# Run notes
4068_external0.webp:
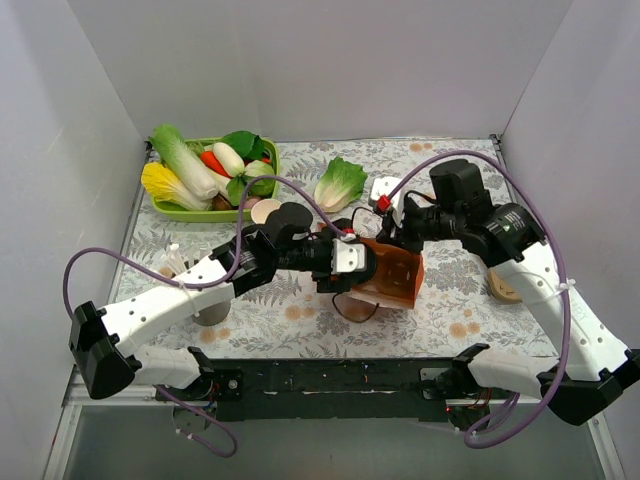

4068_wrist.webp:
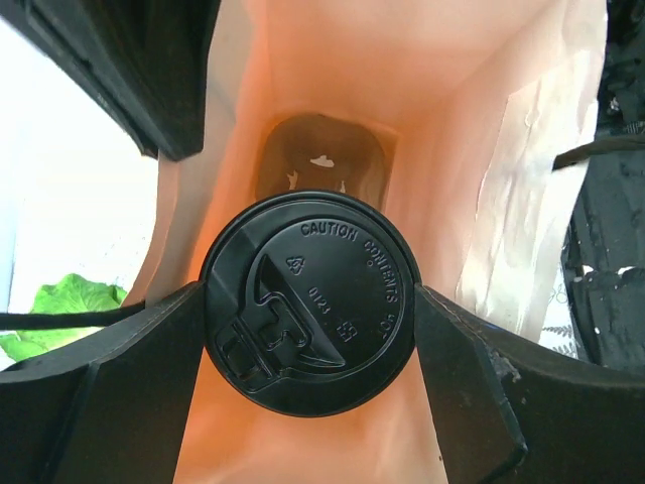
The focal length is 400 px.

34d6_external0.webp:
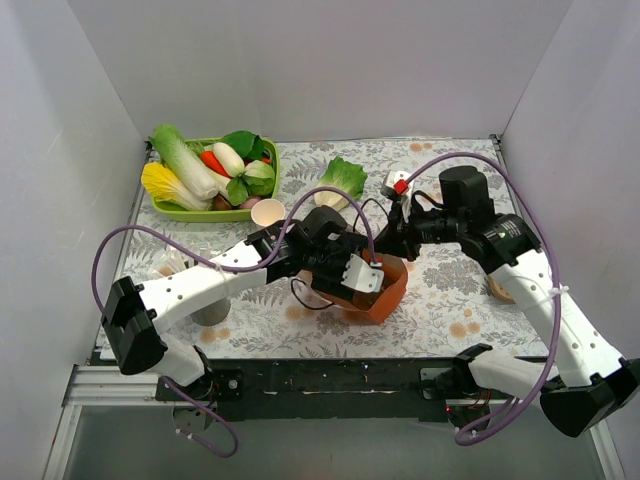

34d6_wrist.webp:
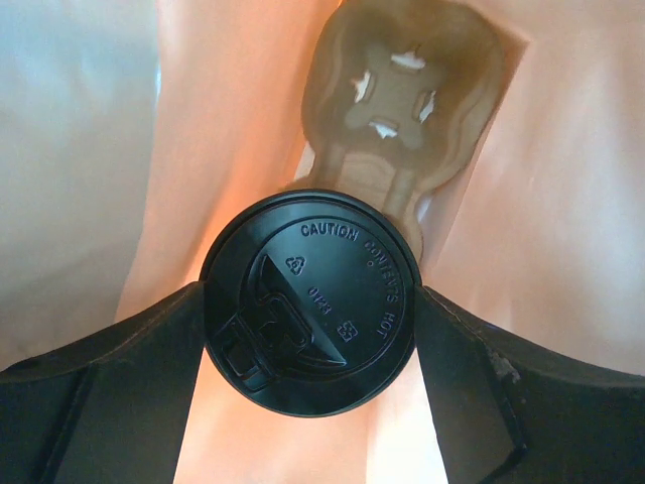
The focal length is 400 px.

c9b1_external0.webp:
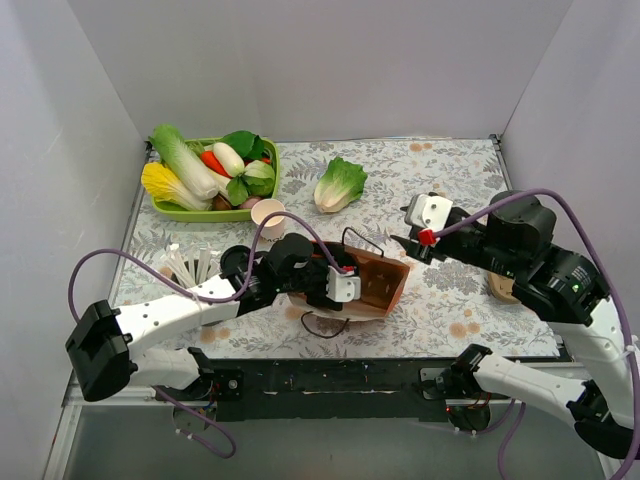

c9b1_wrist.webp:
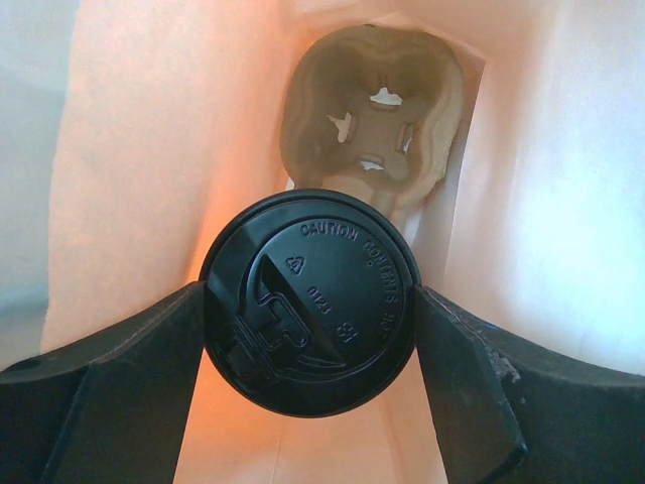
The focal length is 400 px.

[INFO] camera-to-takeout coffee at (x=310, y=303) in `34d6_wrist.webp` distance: 144 mm
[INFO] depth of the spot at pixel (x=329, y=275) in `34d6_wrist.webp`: 145 mm
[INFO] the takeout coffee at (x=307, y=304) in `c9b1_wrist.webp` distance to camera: 143 mm
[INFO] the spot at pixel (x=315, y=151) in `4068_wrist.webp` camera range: 302 mm
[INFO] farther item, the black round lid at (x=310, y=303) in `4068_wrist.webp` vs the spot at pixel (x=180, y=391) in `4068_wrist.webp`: the black round lid at (x=310, y=303) in `4068_wrist.webp`
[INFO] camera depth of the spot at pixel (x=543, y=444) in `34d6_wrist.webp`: 65 mm
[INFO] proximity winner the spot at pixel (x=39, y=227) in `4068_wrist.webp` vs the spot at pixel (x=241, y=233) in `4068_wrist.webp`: the spot at pixel (x=241, y=233) in `4068_wrist.webp`
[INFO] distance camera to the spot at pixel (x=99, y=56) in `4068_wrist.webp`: 80 mm
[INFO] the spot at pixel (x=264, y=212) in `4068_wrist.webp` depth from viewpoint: 143 mm
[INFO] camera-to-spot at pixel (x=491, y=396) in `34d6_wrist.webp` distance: 83 mm
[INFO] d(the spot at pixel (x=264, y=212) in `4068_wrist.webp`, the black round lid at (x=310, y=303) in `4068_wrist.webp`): 37 mm
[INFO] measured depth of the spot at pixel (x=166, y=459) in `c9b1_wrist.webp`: 106 mm
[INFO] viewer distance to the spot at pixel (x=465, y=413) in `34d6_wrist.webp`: 97 mm
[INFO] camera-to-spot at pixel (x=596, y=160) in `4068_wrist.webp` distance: 336 mm
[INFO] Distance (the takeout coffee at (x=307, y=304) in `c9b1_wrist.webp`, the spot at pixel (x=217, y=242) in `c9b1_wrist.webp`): 39 mm
